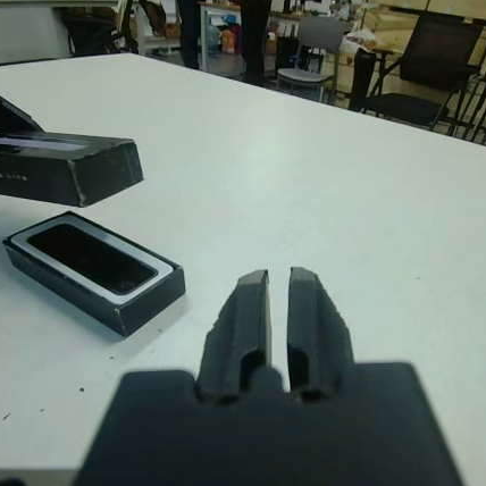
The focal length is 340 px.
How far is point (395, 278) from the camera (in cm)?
25.1
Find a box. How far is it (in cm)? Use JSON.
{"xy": [112, 277], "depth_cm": 19.0}
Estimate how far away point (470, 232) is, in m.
0.313
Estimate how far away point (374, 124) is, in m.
0.548
